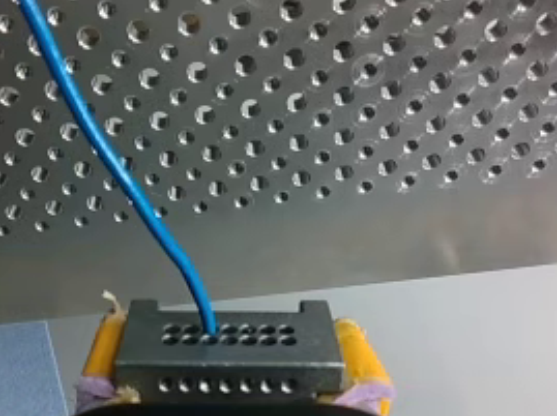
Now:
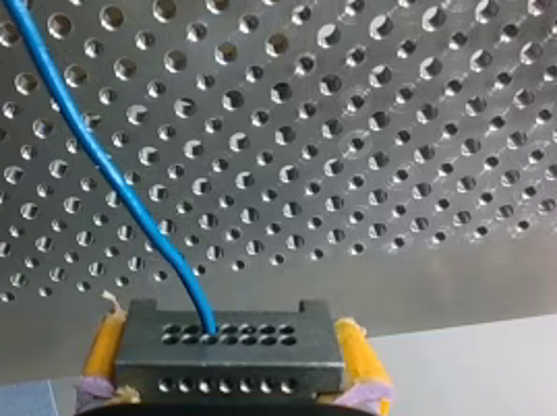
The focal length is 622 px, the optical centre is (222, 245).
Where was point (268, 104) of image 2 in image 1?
[277, 25]
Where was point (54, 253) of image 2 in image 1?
[51, 184]
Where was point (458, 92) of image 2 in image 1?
[479, 16]
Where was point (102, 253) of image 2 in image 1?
[101, 186]
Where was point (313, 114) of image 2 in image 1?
[325, 38]
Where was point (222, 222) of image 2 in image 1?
[226, 155]
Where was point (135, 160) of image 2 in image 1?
[136, 84]
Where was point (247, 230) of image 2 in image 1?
[251, 165]
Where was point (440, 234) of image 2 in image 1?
[452, 175]
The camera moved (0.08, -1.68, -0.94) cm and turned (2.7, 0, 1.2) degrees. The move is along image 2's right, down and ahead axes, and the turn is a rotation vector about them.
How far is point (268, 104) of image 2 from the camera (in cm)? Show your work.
Same point in image 1: (277, 25)
Lens distortion: small
With the camera's turn undone = (277, 25) rotated by (-2.7, 0, -1.2) degrees = (272, 56)
Disparity in y = 56 − 104 = -48 px
Pixels from centre = 56 − 245 = -189 px
Depth = (focal length × move down − pixels from centre × move ahead) / disparity = (622 × (-1.68) − (-189) × (-0.94)) / (-48) = (-1044.96 − 177.66) / (-48) = -1222.62 / (-48) = 25.5 cm
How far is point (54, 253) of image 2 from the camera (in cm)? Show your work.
Same point in image 1: (51, 184)
Lens distortion: small
With the camera's turn undone = (51, 184) rotated by (-2.7, 0, -1.2) degrees = (51, 217)
Disparity in y = 217 − 253 = -36 px
Pixels from centre = 217 − 245 = -28 px
Depth = (focal length × move down − pixels from centre × move ahead) / disparity = (622 × (-1.68) − (-28) × (-0.94)) / (-36) = (-1044.96 − 26.32) / (-36) = -1071.28 / (-36) = 29.8 cm
